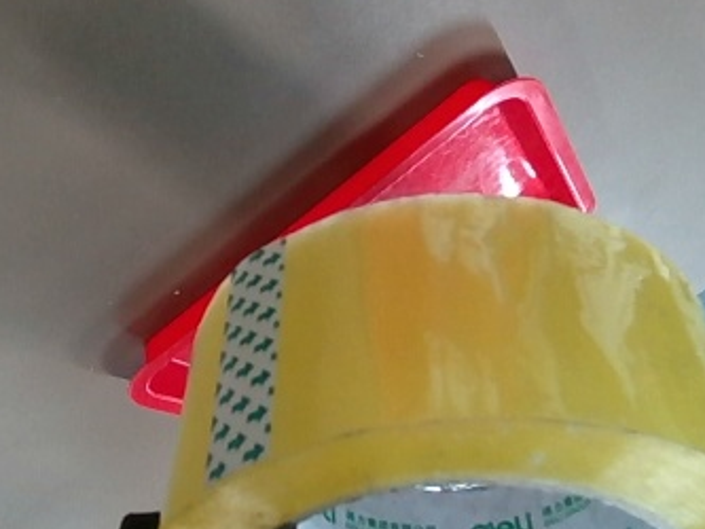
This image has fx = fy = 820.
Farther one, the red tray located at (466, 147) or the spot at pixel (284, 365)? Answer in a sentence.
I think the red tray located at (466, 147).

Need depth of the tape located at (487, 348) from the camera. Answer in a sentence.
Its depth is about 11.6 cm.

What's the distance to the spot at pixel (183, 210) from the camera position? Answer in a sentence.
It's about 46.7 cm away.

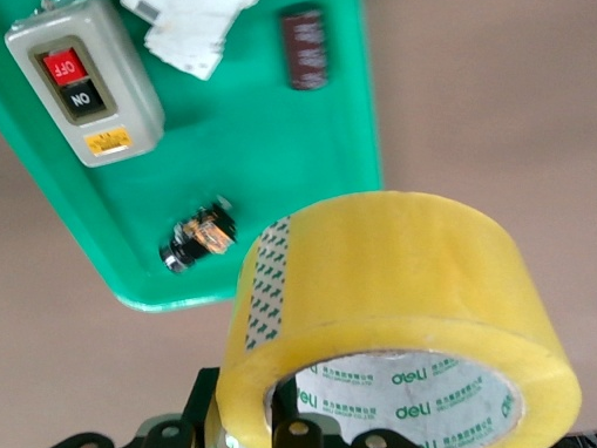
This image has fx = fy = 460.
Farther one, the small connector located at (199, 237) or the tape located at (401, 287)? Answer in a sentence.
I think the small connector.

Need depth of the dark cylinder located at (303, 47) from the camera. Answer in a sentence.
Its depth is about 29.5 cm.

What's the distance to the green tray located at (249, 135) from the camera position? Answer in a sentence.
It's about 36.3 cm away.

